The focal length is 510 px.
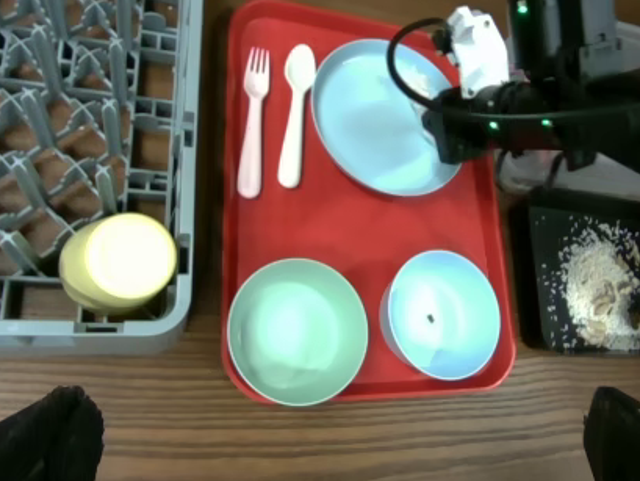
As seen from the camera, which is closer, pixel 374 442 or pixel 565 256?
pixel 374 442

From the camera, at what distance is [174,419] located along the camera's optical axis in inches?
16.47

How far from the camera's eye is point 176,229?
1.205ft

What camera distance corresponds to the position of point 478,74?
442 millimetres

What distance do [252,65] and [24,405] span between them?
0.360 meters

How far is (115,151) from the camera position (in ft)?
1.430

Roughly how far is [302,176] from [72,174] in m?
0.204

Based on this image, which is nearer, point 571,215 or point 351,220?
point 351,220

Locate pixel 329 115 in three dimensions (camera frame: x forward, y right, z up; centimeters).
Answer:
(53.2, 1.1, 13.2)

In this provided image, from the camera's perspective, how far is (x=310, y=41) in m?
0.550

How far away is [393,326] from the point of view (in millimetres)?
463

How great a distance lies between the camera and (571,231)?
595 mm

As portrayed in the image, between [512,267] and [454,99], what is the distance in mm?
211

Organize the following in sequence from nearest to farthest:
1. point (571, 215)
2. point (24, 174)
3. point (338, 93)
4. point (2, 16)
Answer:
point (24, 174) → point (2, 16) → point (338, 93) → point (571, 215)

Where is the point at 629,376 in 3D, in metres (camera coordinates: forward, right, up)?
(0.573, 0.361, -0.159)

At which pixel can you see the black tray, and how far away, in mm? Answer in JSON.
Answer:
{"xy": [609, 281], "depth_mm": 592}

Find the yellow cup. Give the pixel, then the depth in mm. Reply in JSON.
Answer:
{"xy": [121, 260], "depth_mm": 335}

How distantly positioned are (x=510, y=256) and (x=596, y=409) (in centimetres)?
50.0

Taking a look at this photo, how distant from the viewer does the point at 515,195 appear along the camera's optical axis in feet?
1.920
